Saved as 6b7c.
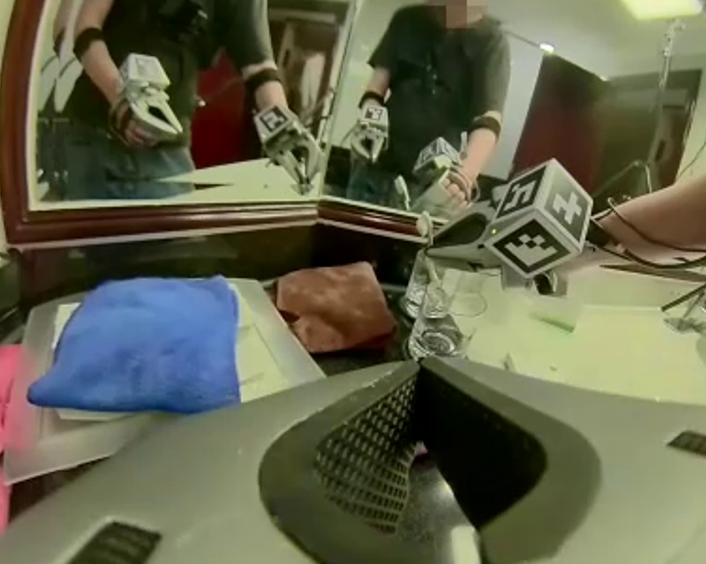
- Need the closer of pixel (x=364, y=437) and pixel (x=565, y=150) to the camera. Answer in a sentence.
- From the camera's viewpoint, the closer of pixel (x=364, y=437) and pixel (x=565, y=150) is pixel (x=364, y=437).
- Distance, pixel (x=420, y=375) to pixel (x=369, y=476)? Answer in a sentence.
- A straight line from pixel (x=420, y=375) to pixel (x=369, y=476) would be 0.039 meters long.
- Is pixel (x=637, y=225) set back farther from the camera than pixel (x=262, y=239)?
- no
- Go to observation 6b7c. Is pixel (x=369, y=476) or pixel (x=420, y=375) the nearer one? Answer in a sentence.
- Of the two, pixel (x=369, y=476) and pixel (x=420, y=375), the one nearest the camera is pixel (x=369, y=476).
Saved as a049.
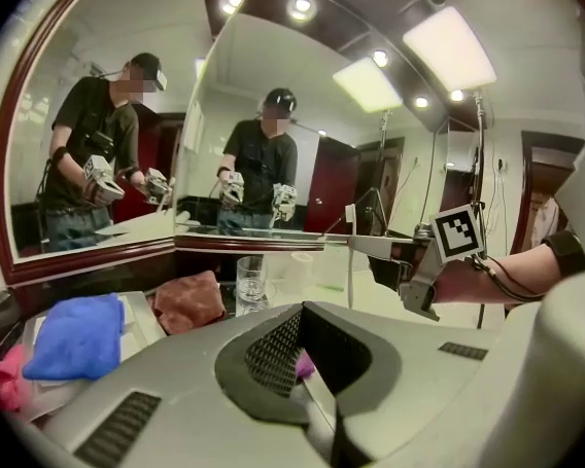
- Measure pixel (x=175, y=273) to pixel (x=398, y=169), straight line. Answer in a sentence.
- As the crow flies, pixel (x=175, y=273) to pixel (x=398, y=169) is 1.997 meters.
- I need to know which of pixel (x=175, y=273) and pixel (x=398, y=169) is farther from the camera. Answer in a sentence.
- Comparing pixel (x=175, y=273) with pixel (x=398, y=169), the object at greater depth is pixel (x=398, y=169).
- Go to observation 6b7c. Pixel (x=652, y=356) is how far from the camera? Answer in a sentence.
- The z-distance from the camera to pixel (x=652, y=356) is 0.368 meters.
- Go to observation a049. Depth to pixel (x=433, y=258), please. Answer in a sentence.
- Pixel (x=433, y=258) lies at roughly 0.150 meters from the camera.
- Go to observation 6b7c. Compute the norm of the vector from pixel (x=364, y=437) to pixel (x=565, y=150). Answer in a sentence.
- The straight-line distance between pixel (x=364, y=437) and pixel (x=565, y=150) is 2.223 meters.
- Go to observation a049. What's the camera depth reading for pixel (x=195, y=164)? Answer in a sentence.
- The distance between the lens and pixel (x=195, y=164) is 1.403 meters.
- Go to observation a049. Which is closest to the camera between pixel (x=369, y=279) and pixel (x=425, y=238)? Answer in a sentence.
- For pixel (x=369, y=279) versus pixel (x=425, y=238), closer to the camera is pixel (x=425, y=238).
